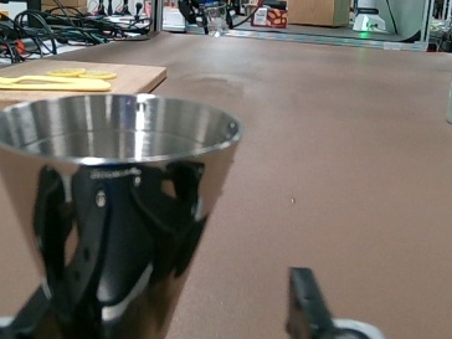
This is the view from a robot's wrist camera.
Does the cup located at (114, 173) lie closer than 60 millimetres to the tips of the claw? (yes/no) No
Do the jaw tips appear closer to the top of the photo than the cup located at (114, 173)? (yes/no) No
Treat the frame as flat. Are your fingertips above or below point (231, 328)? Above
